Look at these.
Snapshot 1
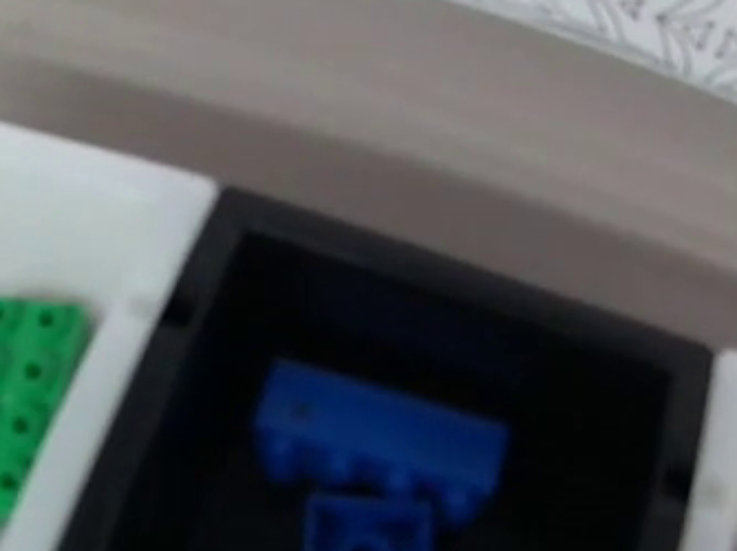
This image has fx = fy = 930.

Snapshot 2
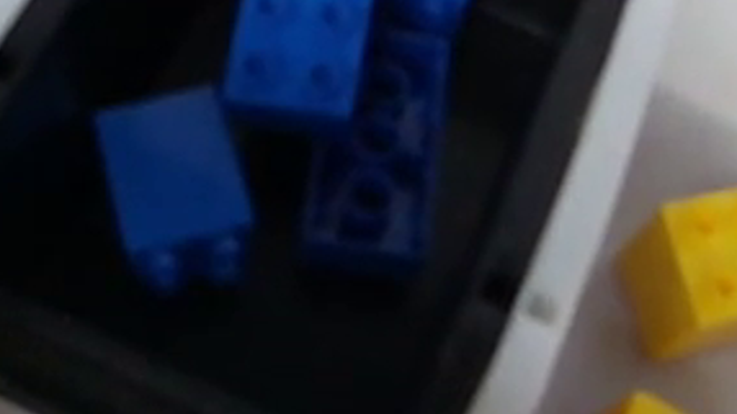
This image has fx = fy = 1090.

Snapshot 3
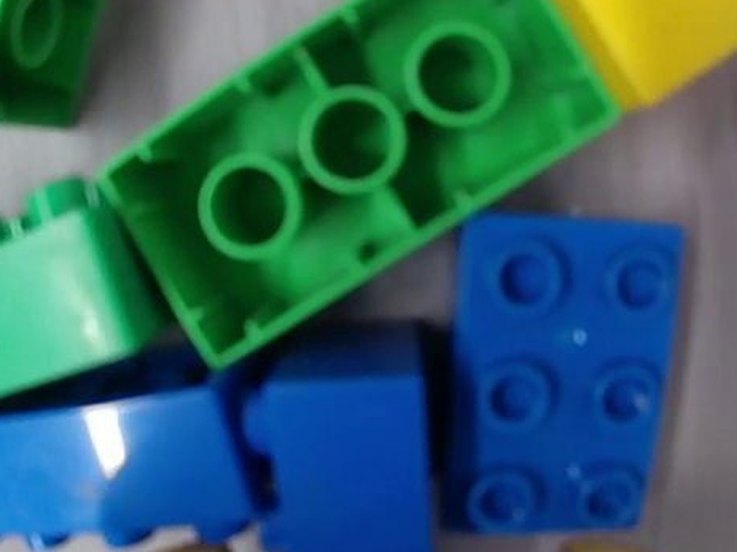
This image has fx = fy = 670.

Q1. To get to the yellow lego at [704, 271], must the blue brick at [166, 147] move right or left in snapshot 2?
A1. right

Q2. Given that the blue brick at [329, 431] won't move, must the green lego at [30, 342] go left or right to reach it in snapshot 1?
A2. right

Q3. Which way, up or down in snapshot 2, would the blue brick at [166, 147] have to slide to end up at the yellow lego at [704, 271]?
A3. down

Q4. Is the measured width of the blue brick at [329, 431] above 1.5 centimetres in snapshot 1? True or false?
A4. True.

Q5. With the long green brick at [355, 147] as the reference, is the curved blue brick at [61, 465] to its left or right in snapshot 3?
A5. left

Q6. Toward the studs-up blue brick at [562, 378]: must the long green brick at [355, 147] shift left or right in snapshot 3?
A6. right

